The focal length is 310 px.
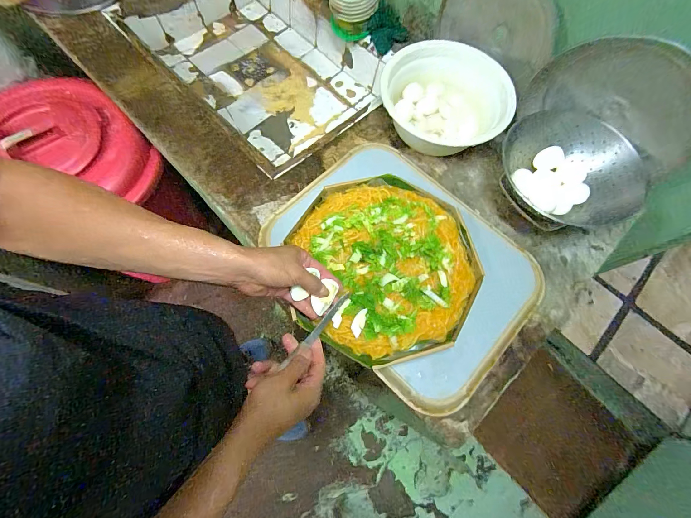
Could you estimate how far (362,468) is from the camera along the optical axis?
44.11 inches

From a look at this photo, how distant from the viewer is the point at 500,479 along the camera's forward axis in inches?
45.24

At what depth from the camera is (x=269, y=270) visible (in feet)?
1.212

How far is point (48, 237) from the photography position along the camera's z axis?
0.288 m

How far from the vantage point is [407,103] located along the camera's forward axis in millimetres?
666

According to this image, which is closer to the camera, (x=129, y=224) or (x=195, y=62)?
(x=129, y=224)

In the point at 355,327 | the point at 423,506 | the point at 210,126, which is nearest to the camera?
the point at 355,327

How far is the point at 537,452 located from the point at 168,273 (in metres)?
1.445

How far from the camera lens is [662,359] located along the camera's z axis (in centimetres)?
115.4

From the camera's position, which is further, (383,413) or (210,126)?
(383,413)

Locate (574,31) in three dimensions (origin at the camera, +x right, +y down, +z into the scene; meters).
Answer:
(0.402, -0.401, 0.547)

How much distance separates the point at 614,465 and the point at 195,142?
1610 millimetres

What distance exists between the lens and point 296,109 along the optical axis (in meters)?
0.814

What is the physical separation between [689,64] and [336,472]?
134.2 cm

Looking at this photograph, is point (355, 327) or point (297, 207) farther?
point (297, 207)

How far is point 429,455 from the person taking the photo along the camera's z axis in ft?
3.738

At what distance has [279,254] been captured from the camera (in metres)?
0.386

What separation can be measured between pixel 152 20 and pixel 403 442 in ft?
4.991

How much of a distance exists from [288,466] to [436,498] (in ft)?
1.757

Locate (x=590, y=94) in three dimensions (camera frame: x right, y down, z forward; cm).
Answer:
(41.0, -27.5, 52.1)

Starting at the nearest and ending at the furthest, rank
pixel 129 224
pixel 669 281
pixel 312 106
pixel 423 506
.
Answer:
pixel 129 224 < pixel 312 106 < pixel 423 506 < pixel 669 281

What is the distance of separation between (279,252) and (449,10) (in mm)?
632

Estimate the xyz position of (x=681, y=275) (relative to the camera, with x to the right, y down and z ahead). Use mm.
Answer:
(1390, 67, 1285)
